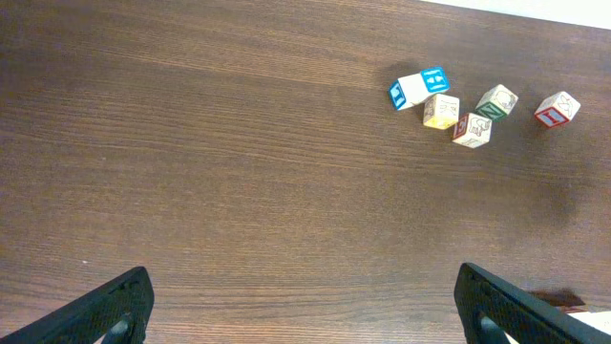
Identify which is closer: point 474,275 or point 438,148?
point 474,275

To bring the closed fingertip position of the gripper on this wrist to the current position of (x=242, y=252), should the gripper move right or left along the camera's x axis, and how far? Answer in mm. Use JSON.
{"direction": "left", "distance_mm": 67}

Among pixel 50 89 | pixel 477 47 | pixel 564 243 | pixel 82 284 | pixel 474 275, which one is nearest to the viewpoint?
pixel 474 275

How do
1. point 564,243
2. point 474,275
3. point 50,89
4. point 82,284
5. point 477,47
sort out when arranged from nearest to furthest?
point 474,275 → point 82,284 → point 50,89 → point 564,243 → point 477,47

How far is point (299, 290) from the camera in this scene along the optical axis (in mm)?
332

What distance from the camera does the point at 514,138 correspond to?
412 mm

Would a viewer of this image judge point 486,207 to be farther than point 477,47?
No

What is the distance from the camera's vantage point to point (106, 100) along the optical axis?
1.142ft

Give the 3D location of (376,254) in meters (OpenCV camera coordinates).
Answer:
(0.079, 0.093, 0.352)

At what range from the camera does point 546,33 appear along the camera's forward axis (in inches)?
18.11

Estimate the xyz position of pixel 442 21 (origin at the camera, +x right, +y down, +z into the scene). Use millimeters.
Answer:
(193, -215, 437)

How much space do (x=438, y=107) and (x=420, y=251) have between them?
172mm

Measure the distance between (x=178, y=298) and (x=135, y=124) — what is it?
19.5 cm

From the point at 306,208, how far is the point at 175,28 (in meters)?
0.273

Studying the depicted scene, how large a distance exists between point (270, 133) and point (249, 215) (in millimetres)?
99

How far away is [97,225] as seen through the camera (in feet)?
1.045

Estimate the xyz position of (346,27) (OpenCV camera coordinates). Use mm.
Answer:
(53, -194, 413)

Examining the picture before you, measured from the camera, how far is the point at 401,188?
0.373m

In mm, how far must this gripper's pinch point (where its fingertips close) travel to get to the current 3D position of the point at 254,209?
255

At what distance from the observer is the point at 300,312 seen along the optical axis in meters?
0.327

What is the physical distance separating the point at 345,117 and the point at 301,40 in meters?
0.116

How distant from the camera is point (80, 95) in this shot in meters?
0.345

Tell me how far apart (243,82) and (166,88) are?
9.0 cm

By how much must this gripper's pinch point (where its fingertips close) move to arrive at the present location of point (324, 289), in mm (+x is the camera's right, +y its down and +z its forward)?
(20, 92, 240)

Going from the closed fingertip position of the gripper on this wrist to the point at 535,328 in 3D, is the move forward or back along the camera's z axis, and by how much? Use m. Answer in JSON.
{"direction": "back", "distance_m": 0.031}

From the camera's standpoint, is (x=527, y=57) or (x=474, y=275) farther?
(x=527, y=57)

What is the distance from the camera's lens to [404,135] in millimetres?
390
